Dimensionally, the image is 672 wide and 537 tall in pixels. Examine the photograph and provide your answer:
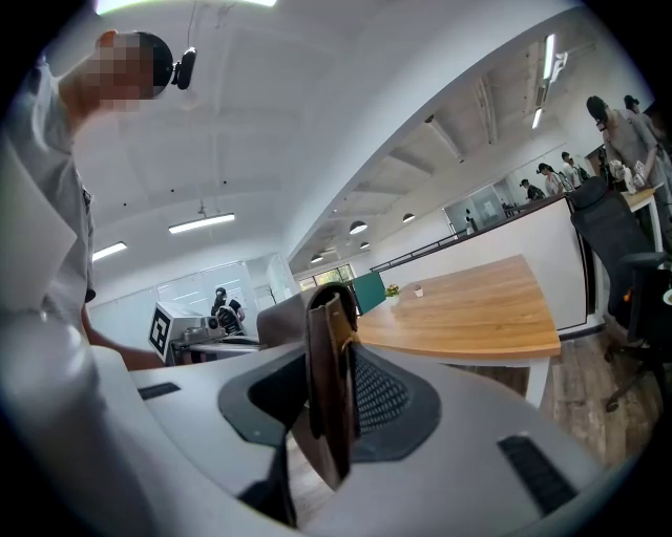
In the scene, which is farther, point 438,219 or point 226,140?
point 438,219

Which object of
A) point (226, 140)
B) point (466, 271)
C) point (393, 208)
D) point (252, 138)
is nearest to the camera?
point (466, 271)

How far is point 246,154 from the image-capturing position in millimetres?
2334

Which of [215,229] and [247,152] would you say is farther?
[215,229]

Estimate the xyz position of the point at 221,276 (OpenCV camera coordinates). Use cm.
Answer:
(-266.7, 27.2, 315.8)

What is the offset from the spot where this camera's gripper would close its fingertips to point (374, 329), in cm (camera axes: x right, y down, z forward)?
(20.0, 28.8, 67.3)

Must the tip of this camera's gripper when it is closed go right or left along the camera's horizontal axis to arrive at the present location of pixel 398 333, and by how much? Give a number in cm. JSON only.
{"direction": "right", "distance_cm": 27.6}

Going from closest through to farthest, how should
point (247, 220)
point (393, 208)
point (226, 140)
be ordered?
1. point (226, 140)
2. point (247, 220)
3. point (393, 208)

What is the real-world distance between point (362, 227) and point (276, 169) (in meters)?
2.553

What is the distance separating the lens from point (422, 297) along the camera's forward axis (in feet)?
3.098

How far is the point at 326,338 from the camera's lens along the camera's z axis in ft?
0.284

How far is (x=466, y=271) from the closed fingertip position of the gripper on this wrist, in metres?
1.366

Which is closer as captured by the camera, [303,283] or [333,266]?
[303,283]

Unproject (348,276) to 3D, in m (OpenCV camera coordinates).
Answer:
(0.502, 0.552, 7.340)

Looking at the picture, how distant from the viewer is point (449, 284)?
93.1cm

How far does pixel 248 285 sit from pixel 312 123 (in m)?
3.547

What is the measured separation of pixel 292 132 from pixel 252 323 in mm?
4008

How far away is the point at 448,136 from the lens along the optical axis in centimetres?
301.7

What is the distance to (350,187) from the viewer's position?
1.990 metres

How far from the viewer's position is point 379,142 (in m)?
1.363

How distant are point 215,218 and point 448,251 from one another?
3.325m

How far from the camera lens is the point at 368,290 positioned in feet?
7.268

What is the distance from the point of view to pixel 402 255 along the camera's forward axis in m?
7.362

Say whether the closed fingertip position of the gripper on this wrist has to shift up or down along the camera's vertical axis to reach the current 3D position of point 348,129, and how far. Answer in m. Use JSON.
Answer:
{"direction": "up", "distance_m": 1.734}

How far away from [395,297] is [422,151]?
5227 millimetres

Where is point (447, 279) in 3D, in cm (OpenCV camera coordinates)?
(83.9, 11.4, 106.0)

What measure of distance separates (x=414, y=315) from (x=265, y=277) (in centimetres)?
481.5
